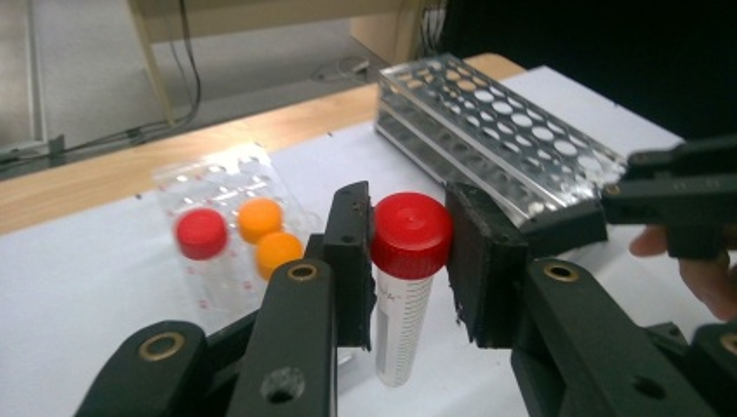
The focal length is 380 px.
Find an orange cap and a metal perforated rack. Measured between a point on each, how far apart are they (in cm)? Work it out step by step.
Orange cap: at (259, 212), depth ~ 17.4 cm
Metal perforated rack: at (482, 138), depth ~ 32.4 cm
Difference in the image plane ~ 16.0 cm
Depth difference = 32.4 - 17.4 = 15.0 cm
Straight-line distance = sqrt(difference in the image plane**2 + depth difference**2) = sqrt(16.0**2 + 15.0**2) = 21.9 cm
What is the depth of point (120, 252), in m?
0.29
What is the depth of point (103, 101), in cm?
162.3
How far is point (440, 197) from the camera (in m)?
0.37
